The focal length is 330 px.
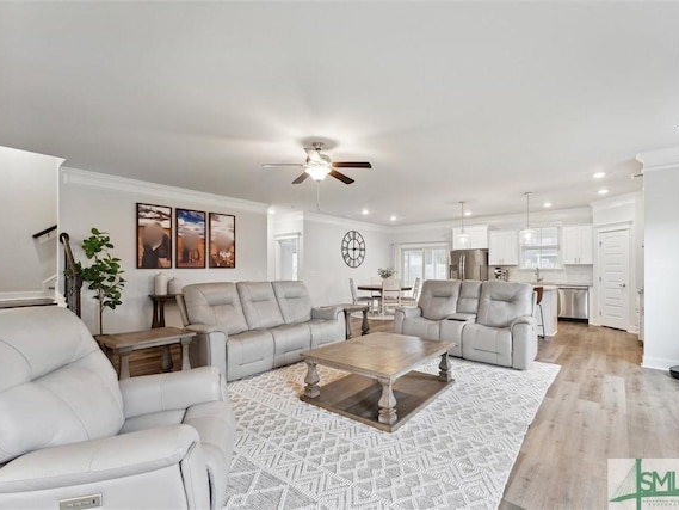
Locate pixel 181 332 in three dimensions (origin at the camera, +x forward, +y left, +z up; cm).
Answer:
(350, 164, -81)

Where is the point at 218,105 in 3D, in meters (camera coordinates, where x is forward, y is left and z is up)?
(2.77, 0.99, 1.23)

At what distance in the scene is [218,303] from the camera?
13.4ft

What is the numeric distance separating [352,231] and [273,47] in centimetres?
750

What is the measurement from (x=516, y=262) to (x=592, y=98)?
6.22 m

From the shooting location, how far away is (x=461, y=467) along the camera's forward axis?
203cm

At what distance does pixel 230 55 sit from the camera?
2.12 m

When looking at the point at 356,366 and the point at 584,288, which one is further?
the point at 584,288

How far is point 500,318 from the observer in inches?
171

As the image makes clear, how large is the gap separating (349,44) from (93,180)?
460cm

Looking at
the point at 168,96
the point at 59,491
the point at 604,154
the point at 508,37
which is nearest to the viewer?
the point at 59,491

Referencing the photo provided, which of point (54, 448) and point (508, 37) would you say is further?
point (508, 37)

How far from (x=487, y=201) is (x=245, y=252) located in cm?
500

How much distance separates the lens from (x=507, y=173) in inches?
183

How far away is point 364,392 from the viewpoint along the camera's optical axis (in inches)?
125

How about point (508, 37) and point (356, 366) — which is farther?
point (356, 366)

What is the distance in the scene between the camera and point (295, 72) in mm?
2276

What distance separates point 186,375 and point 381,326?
502 cm

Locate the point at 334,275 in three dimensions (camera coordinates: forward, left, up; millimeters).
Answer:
(8866, 117, -546)

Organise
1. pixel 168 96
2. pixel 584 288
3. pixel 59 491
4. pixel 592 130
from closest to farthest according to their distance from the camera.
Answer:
pixel 59 491 → pixel 168 96 → pixel 592 130 → pixel 584 288

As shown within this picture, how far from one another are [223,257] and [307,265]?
2.23 metres

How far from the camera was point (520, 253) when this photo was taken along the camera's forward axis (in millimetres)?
8111

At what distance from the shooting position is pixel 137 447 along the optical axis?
1162 millimetres
